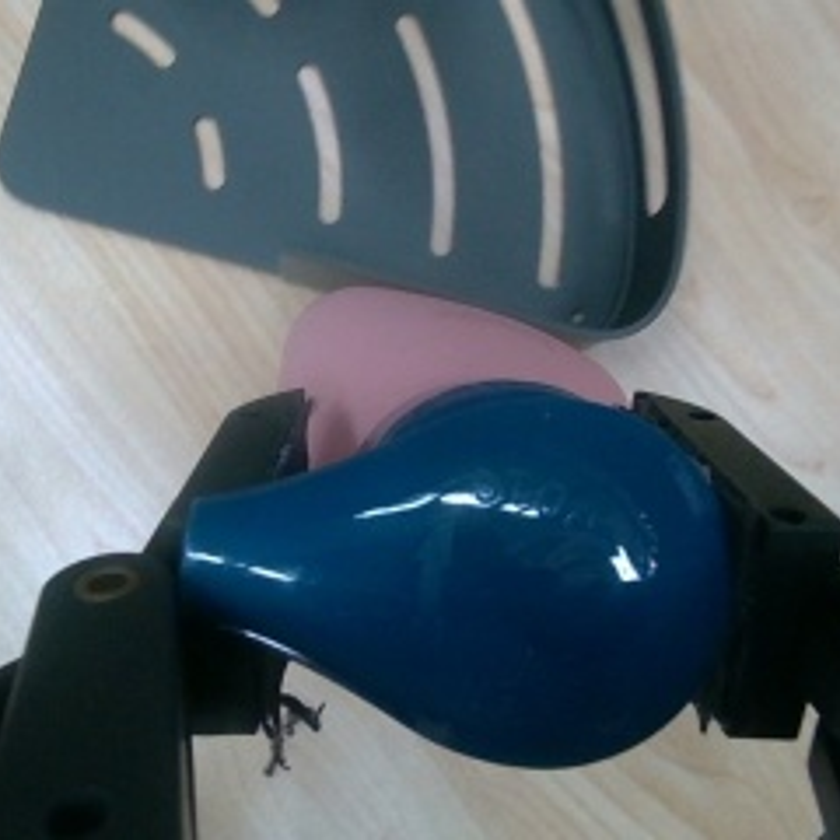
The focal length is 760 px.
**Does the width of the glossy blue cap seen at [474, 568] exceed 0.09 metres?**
no

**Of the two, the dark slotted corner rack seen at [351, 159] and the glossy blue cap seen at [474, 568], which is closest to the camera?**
the glossy blue cap

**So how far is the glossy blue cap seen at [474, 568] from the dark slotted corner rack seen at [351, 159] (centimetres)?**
around 22.0 centimetres

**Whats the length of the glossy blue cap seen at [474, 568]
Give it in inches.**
around 2.1 inches

